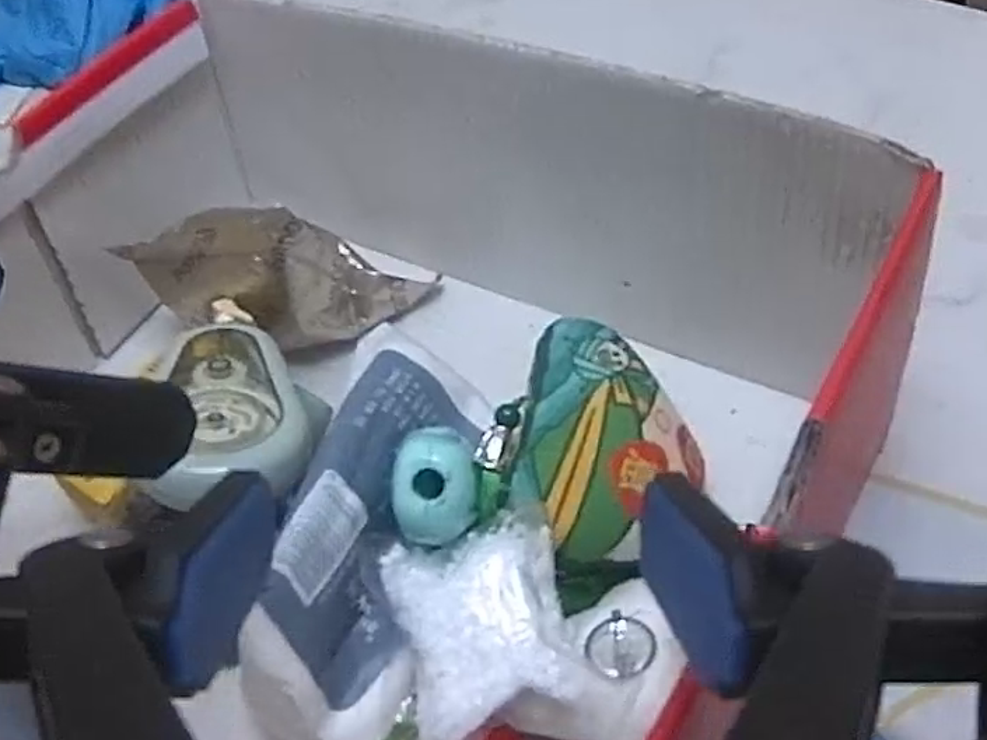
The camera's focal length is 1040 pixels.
Find the distance between the teal bead and the camera. Measure in meters.
about 0.257 metres
To grasp the teal bead, what opening width is needed? Measure in meters.
about 0.022 metres
